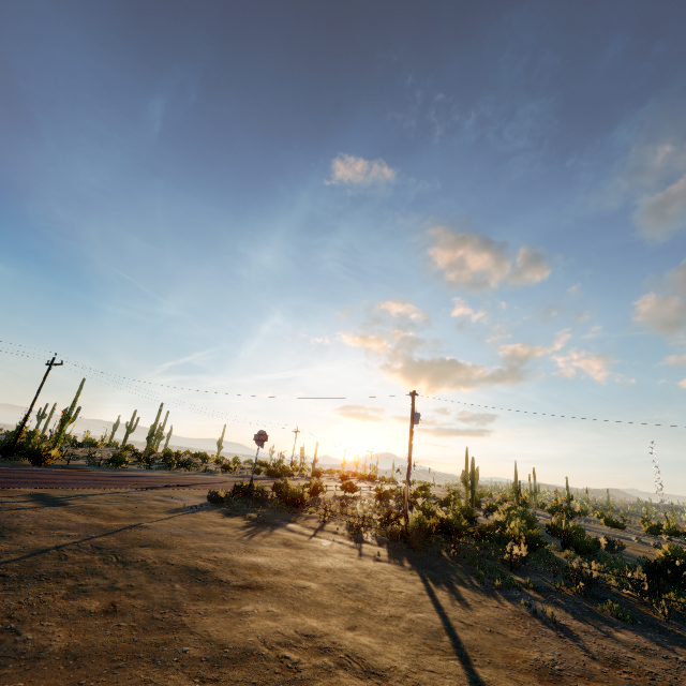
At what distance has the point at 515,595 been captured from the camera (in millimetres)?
11875

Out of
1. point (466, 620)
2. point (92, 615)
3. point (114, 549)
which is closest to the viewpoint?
point (92, 615)

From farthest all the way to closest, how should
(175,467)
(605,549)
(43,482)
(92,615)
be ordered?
(175,467)
(605,549)
(43,482)
(92,615)

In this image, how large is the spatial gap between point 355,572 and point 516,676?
580 centimetres

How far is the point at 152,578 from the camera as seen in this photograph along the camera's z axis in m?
8.56

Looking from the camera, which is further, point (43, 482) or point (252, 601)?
point (43, 482)

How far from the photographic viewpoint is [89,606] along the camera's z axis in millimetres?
6844

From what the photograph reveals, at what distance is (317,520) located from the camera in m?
20.6

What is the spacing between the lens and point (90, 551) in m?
9.70

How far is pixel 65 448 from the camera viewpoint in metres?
43.9

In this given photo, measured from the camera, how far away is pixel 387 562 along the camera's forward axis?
1371 cm

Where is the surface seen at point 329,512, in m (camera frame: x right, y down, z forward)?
(-0.85, 10.73, 21.67)

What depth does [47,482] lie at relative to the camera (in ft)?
59.7

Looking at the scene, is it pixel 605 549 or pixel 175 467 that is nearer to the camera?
pixel 605 549

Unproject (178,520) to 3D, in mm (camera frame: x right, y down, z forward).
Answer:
(-7045, 7596, 14688)

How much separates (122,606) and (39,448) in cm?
2631

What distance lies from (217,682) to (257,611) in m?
2.61

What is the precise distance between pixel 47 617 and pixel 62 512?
8751mm

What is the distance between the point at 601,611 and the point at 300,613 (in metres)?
10.9

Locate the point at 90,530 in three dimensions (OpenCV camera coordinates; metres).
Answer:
(-8.50, 6.30, 11.55)

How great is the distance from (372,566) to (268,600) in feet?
18.1

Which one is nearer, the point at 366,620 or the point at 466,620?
the point at 366,620

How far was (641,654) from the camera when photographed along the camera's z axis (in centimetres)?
867
